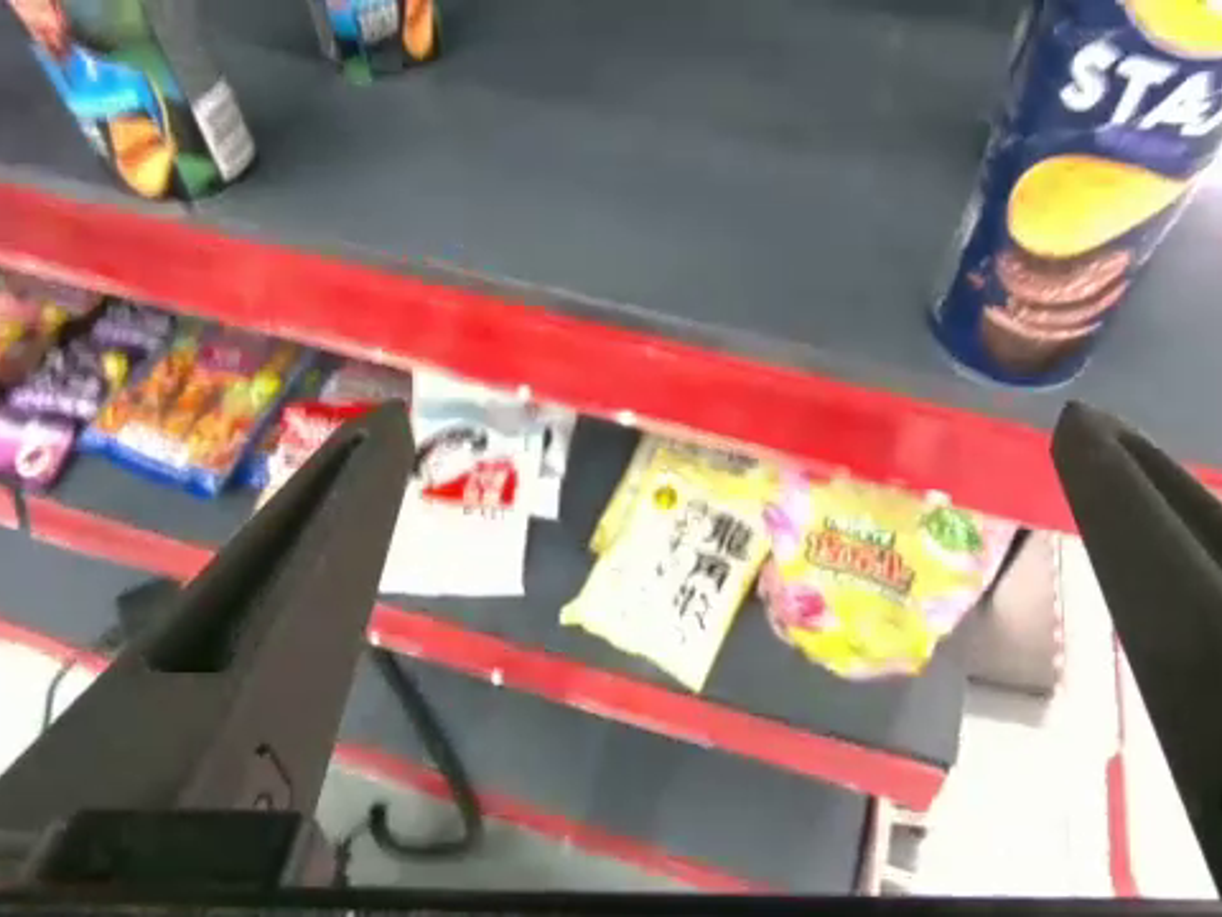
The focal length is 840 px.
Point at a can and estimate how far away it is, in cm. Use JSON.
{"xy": [1134, 67], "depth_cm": 21.9}
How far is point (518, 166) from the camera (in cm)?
40.8
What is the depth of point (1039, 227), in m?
0.265
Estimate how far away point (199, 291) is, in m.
0.394
